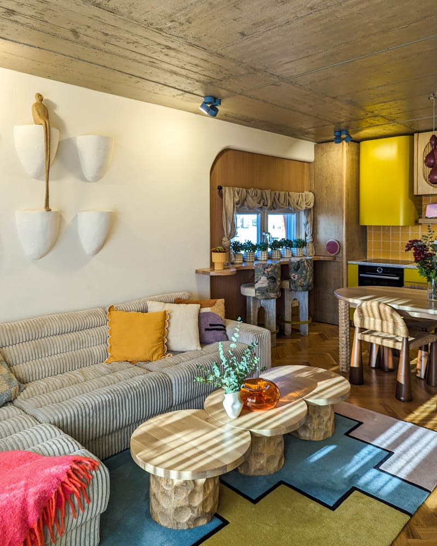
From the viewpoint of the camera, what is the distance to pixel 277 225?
6.38m

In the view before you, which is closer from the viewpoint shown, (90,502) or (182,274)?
(90,502)

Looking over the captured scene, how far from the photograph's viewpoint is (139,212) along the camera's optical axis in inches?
169

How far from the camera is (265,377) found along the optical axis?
11.1 feet

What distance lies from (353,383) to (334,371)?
0.37 m

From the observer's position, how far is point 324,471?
2.75 metres

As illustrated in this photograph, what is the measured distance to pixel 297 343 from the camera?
221 inches

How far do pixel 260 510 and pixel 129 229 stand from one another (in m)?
2.73

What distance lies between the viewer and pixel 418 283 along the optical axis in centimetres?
572

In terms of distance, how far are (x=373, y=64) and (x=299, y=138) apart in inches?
114

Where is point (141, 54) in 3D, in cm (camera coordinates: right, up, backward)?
(-53, 150, -302)

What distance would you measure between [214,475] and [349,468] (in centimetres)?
112

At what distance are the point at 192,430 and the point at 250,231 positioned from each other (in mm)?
3805

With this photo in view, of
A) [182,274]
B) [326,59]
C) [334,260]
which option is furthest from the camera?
[334,260]

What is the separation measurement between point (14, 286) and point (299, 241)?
12.9ft

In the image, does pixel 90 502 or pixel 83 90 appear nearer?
pixel 90 502

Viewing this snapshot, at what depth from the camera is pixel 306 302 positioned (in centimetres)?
592

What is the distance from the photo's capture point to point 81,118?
3.79m

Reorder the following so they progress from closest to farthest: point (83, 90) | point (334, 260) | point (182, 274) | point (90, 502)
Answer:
1. point (90, 502)
2. point (83, 90)
3. point (182, 274)
4. point (334, 260)

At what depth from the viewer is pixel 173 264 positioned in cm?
465

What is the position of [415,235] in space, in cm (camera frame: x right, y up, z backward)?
(282, 53, -630)

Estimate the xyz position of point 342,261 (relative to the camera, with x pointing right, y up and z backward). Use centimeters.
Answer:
(178, 17, -634)

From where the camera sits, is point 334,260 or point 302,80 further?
point 334,260
